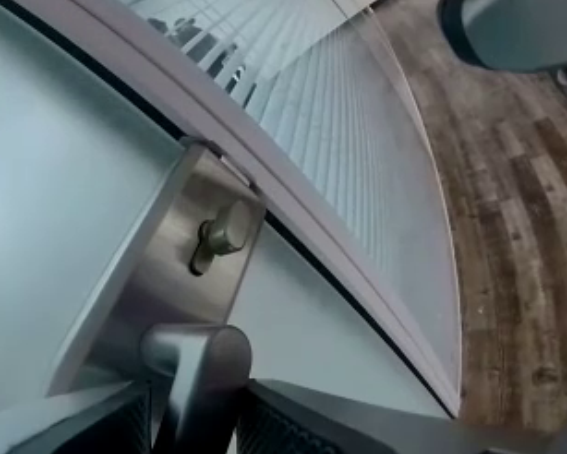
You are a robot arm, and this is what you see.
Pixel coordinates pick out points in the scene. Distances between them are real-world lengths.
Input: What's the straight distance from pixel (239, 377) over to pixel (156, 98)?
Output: Roughly 16.0 cm
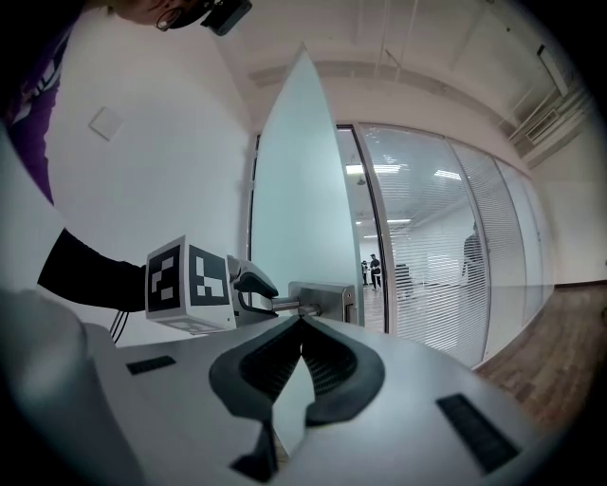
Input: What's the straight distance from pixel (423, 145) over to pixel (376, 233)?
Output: Roughly 109.2 cm
